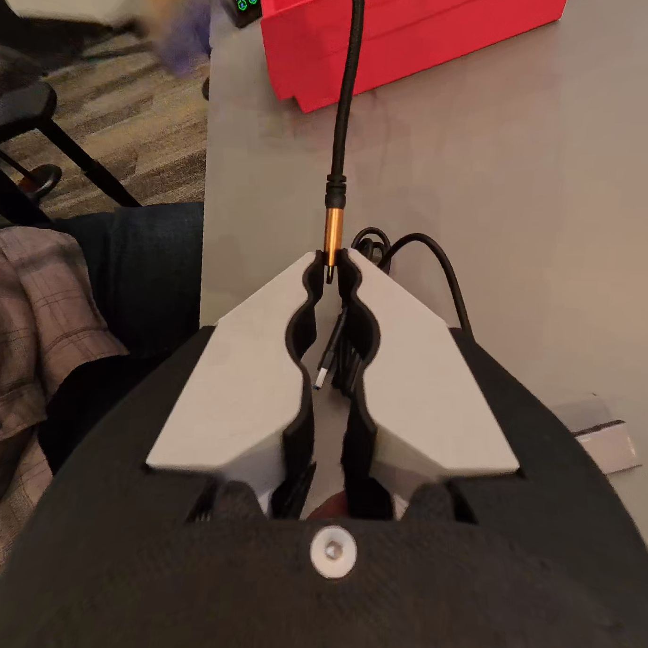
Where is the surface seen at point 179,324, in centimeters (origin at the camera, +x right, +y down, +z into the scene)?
(-15.3, -0.4, 40.6)

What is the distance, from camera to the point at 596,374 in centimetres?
21.3

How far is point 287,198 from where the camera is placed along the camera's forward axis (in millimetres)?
343

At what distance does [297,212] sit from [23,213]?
0.48 meters

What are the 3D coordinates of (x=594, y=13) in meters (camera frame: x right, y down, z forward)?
(0.254, -0.294, 0.325)

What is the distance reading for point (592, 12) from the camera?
1.071ft

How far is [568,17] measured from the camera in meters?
0.33

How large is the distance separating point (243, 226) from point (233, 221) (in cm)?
1.4

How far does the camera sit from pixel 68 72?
2.40m

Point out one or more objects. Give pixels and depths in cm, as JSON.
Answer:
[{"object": "slim orange plug", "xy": [333, 231], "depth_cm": 13.2}, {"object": "grey block", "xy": [604, 446], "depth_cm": 19.0}, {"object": "bench", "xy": [613, 231], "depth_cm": 24.1}]

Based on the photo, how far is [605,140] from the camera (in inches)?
10.59

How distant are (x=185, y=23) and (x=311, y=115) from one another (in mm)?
301

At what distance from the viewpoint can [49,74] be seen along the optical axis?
2451 mm

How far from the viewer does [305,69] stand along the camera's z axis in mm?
341

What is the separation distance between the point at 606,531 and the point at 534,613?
20mm
